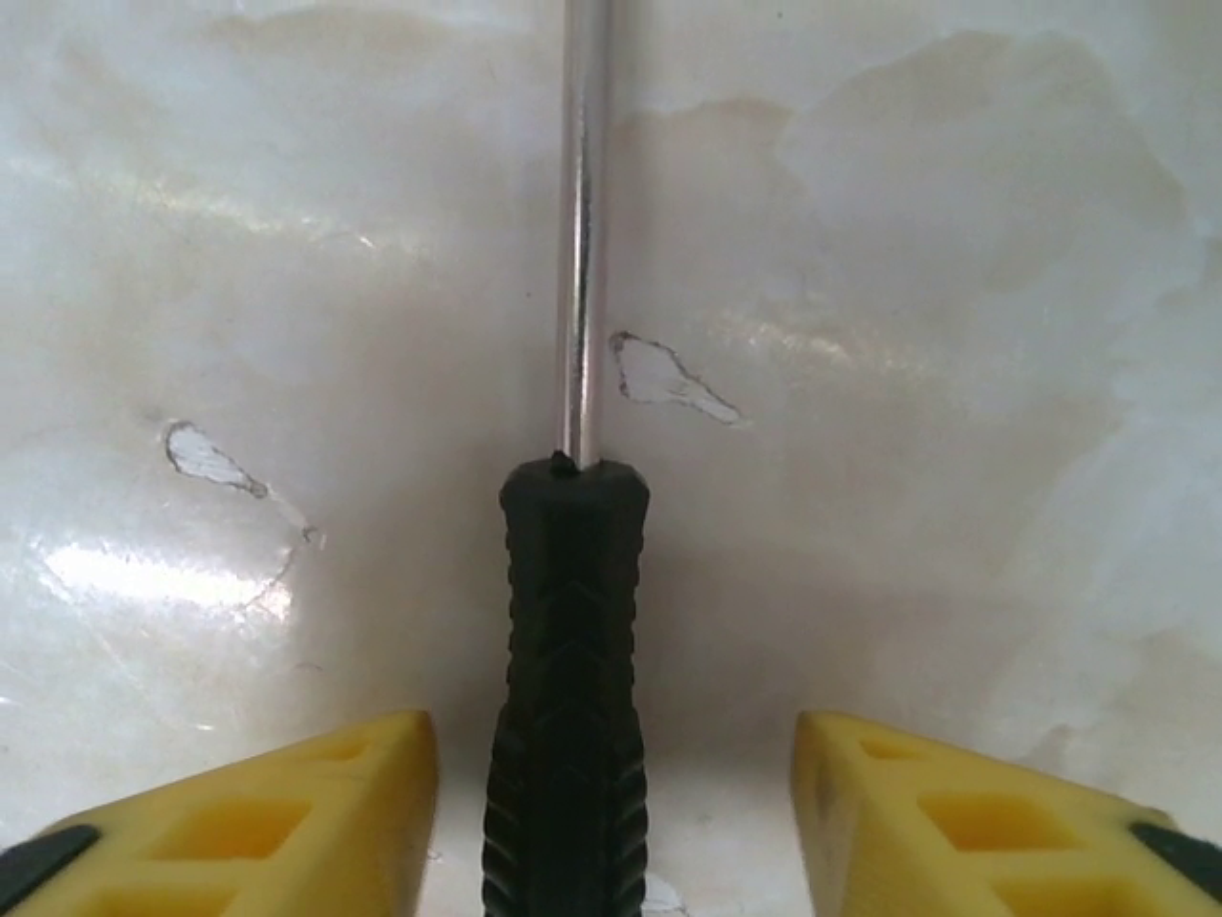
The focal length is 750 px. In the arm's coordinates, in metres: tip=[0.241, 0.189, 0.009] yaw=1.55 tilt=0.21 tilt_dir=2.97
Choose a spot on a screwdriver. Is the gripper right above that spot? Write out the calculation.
Screwdriver: pixel (566, 822)
Going straight down, the gripper lands at: (616, 750)
Gap right in the picture ≈ -0.006 m
Gap up in the picture ≈ 0.000 m
Picture right, in the arm's axes = (cos(yaw), sin(yaw)) = (cos(1.55), sin(1.55)) = (0.021, 1.000)
Picture up, in the arm's axes = (-sin(yaw), cos(yaw)) = (-1.000, 0.021)
Move = gap right × picture right + gap up × picture up = -0.006 × (0.021, 1.000) + 0.000 × (-1.000, 0.021) = (0.000, -0.006) m
Target = tip + move = (0.241, 0.189) + (0.000, -0.006) = (0.241, 0.183) m
Distance to move = √(0.000² + (-0.006)²) = 0.006 m
Lined up (within 0.02 m)? 0.006 < 0.02, so yes
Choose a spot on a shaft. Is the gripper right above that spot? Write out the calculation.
Shaft: pixel (579, 300)
Going straight down, the gripper lands at: (616, 750)
Gap right in the picture ≈ -0.004 m
Gap up in the picture ≈ 0.054 m
Picture right, in the arm's axes = (cos(yaw), sin(yaw)) = (cos(1.55), sin(1.55)) = (0.021, 1.000)
Picture up, in the arm's axes = (-sin(yaw), cos(yaw)) = (-1.000, 0.021)
Move = gap right × picture right + gap up × picture up = -0.004 × (0.021, 1.000) + 0.054 × (-1.000, 0.021) = (-0.054, -0.003) m
Target = tip + move = (0.241, 0.189) + (-0.054, -0.003) = (0.187, 0.186) m
Distance to move = √((-0.054)² + (-0.003)²) = 0.054 m
Lined up (within 0.02 m)? 0.054 ≥ 0.02, so no
